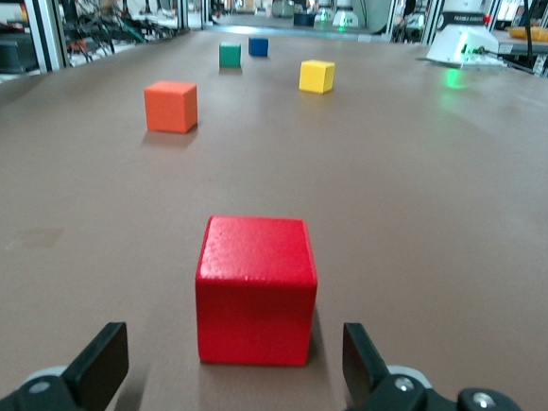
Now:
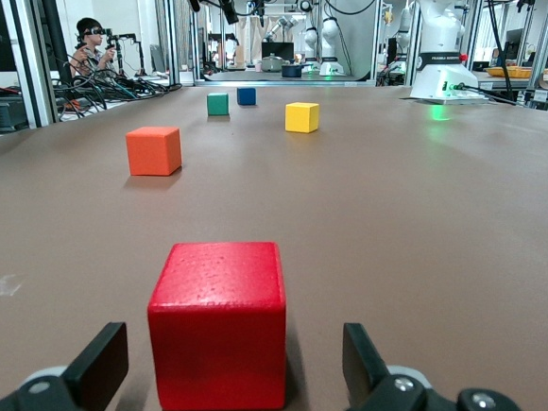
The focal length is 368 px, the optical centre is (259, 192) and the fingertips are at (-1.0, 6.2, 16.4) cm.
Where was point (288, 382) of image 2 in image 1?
[311, 344]
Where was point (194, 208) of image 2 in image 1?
[213, 170]
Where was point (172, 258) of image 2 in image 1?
[210, 230]
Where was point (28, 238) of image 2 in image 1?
[57, 193]
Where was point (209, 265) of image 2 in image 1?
[246, 240]
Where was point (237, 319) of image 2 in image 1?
[273, 292]
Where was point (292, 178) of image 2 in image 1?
[307, 143]
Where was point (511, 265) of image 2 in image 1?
[513, 246]
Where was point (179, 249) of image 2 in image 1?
[216, 222]
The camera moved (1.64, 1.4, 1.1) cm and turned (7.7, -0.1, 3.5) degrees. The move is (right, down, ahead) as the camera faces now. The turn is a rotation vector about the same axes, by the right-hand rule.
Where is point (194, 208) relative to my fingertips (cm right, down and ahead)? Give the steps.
Match in image 1: (213, 170)
Lens distortion: small
With the camera's turn undone = (213, 170) rotated by (-7.7, 0.1, -3.5) degrees = (214, 222)
Disparity in x = 214 - 194 = 20 px
Pixels from centre = 214 - 259 = -45 px
Depth = (focal length · move right - pixels from centre · move ahead) / disparity = (368 · 1.64 - (-45) · 1.1) / 20 = (603.52 - (-49.5)) / 20 = 653.02 / 20 = 32.7 cm
Right of the camera = (x - centre x) · depth / focal length = (194 - 259) · 32.7 / 368 = -5.8 cm
Down from the camera = (y - centre y) · depth / focal length = (208 - 192) · 32.7 / 368 = 1.4 cm
From the fingertips = (right, down, depth) - fingertips = (-5.8, 1.4, 32.7) - (-1.0, 6.2, 16.4) = (-4.8, -4.8, 16.3) cm
Would closing now pinch that exact spot? no
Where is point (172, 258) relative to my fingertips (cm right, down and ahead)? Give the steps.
Match in image 1: (210, 230)
Lens distortion: small
With the camera's turn undone = (210, 230) rotated by (-7.7, 0.1, -3.5) degrees = (213, 284)
Disparity in x = 213 - 172 = 41 px
Pixels from centre = 213 - 259 = -46 px
Depth = (focal length · move right - pixels from centre · move ahead) / disparity = (368 · 1.64 - (-46) · 1.1) / 41 = (603.52 - (-50.6)) / 41 = 654.12 / 41 = 16.0 cm
Right of the camera = (x - centre x) · depth / focal length = (172 - 259) · 16.0 / 368 = -3.8 cm
Down from the camera = (y - centre y) · depth / focal length = (258 - 192) · 16.0 / 368 = 2.9 cm
From the fingertips = (right, down, depth) - fingertips = (-3.8, 2.9, 16.0) - (-1.0, 6.2, 16.4) = (-2.8, -3.3, -0.4) cm
Would closing now pinch that exact spot? no
